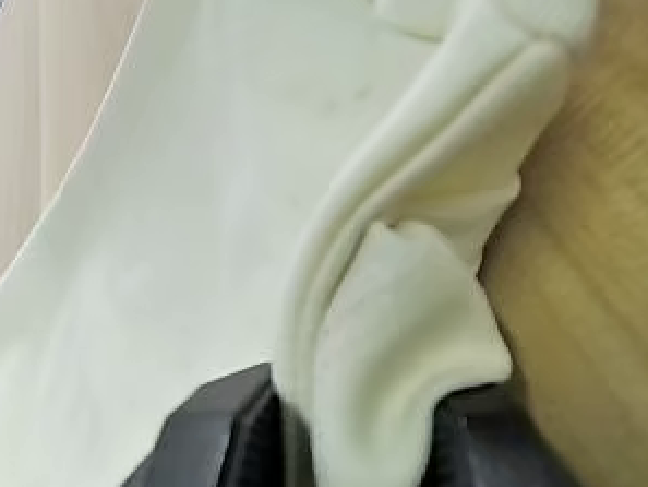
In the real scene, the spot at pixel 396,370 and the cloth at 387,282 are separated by 0.01 metres, point to point.
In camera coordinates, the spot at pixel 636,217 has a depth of 0.09 metres.
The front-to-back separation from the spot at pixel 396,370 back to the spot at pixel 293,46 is 0.08 metres.
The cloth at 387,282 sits 0.08 metres from the camera.
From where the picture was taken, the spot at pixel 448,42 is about 0.09 metres away.
